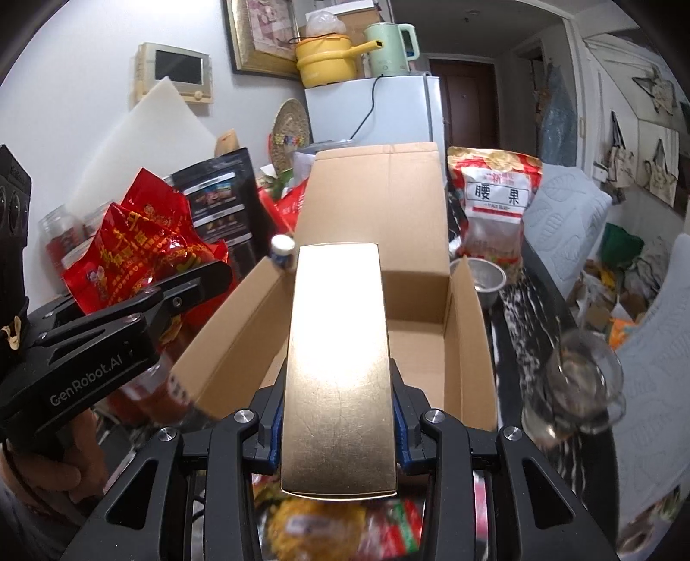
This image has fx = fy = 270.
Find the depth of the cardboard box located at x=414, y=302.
Roughly 14.3 in from the viewpoint.
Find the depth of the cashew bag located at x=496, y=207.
Roughly 14.4 in from the viewpoint.
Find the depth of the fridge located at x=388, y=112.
Roughly 31.1 in from the viewpoint.
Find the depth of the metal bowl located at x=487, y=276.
Roughly 15.7 in from the viewpoint.
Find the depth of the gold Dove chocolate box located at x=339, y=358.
Roughly 3.5 in from the viewpoint.
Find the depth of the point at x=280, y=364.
Roughly 14.0 in from the viewpoint.
